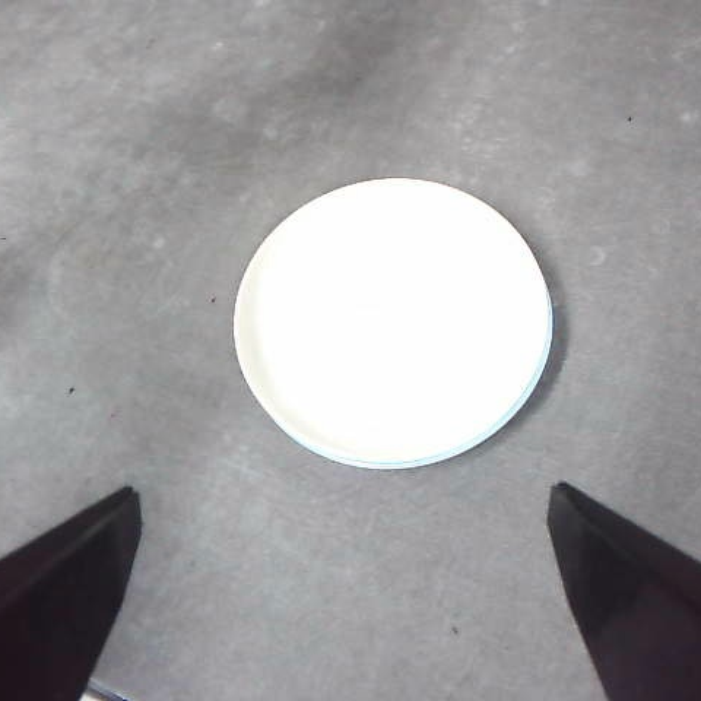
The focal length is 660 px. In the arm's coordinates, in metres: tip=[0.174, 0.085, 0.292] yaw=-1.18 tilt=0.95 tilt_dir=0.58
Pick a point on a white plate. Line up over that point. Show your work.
White plate: at (393, 324)
Where the gripper would land: (474, 667)
Error right in the image: about -0.032 m
Error up in the image: about 0.210 m
Image right, in the arm's axes = (cos(yaw), sin(yaw)) = (cos(-1.18), sin(-1.18)) = (0.381, -0.925)
Image up, in the arm's axes = (-sin(yaw), cos(yaw)) = (0.925, 0.381)
Move = error right * image right + error up * image up = -0.032 * (0.381, -0.925) + 0.210 * (0.925, 0.381) = (0.182, 0.110) m
New position = tip + move = (0.174, 0.085) + (0.182, 0.110) = (0.356, 0.195) m
Distance to move = sqrt(0.182^2 + 0.110^2) = 0.213 m
Lined up before the move (within 0.02 m)? 0.213 >= 0.02, so no
